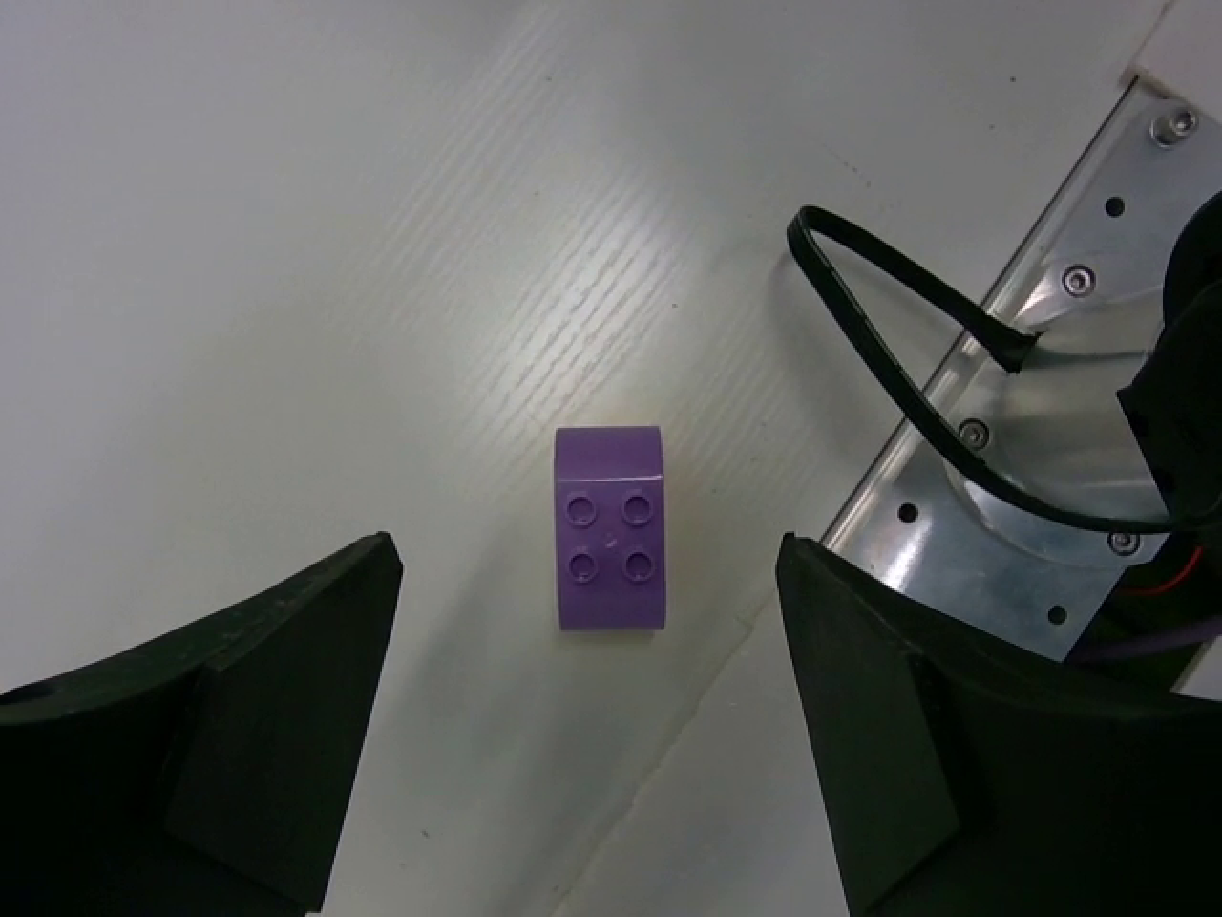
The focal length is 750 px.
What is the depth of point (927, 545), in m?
0.242
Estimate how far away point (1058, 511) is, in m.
0.213
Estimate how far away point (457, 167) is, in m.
0.248
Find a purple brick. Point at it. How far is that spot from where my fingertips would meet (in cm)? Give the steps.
Where the fingertips would meet: at (584, 553), depth ≈ 14.9 cm
Purple brick: at (608, 467), depth ≈ 21.7 cm
Ahead = object depth - fingertip depth = 21.7 - 14.9 = 6.8 cm
Right of the fingertips ≈ 0.4 cm
Down from the fingertips ≈ -1.6 cm
Total distance = √(ahead² + right² + down²) = √(6.8² + 0.4² + (-1.6)²) = 7.0 cm
